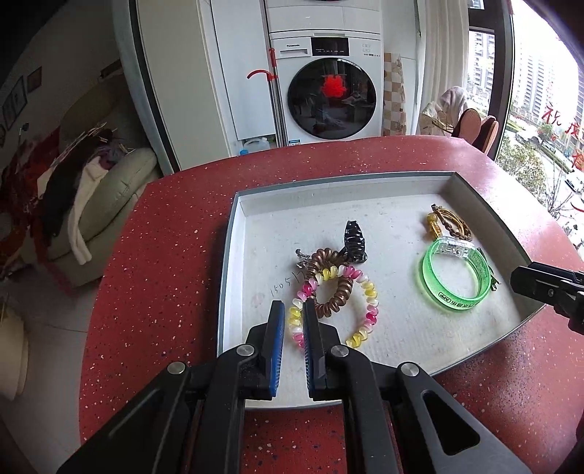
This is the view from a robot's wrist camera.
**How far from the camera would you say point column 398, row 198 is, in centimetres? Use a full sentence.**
The distance between the lens and point column 398, row 198 is 25.6 cm.

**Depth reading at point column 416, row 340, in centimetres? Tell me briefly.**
Point column 416, row 340 is at a depth of 14.3 cm.

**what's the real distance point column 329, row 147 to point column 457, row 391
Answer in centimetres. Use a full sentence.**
The distance separating point column 329, row 147 and point column 457, row 391 is roughly 40.4 cm.

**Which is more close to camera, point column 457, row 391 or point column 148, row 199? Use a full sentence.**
Of point column 457, row 391 and point column 148, row 199, nearest the camera position is point column 457, row 391.

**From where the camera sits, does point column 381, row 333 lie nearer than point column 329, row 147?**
yes

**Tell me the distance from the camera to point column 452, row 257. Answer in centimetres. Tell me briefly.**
The depth of point column 452, row 257 is 18.8 cm.

